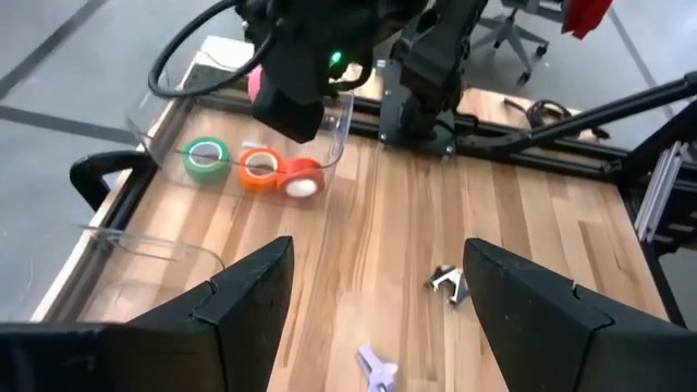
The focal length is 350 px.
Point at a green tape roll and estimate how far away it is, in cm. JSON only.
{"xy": [211, 172], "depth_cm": 47.5}
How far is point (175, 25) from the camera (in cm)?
208.6
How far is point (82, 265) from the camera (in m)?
0.392
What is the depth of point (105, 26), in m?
1.990
